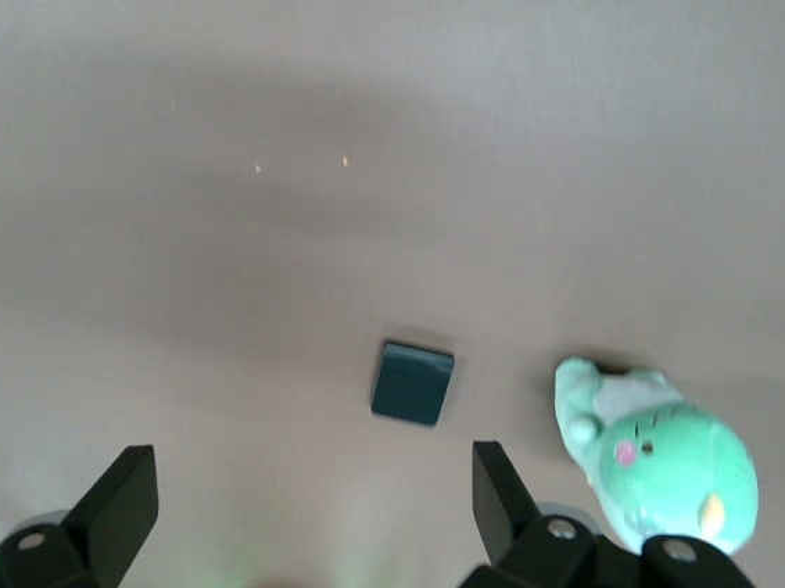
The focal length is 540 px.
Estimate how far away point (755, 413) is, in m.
0.520
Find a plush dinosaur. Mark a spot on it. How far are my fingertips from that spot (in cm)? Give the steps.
Where the fingertips would meet: pixel (314, 452), depth ~ 16.4 cm
Plush dinosaur: pixel (669, 470), depth ~ 36.9 cm
Forward = object depth - fingertip depth = 36.9 - 16.4 = 20.5 cm
Right of the fingertips ~ 23.2 cm
Down from the fingertips ~ 8.8 cm
Straight-line distance = sqrt(forward**2 + right**2 + down**2) = sqrt(20.5**2 + 23.2**2 + 8.8**2) = 32.2 cm
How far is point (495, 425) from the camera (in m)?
0.563
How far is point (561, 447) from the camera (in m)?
0.562
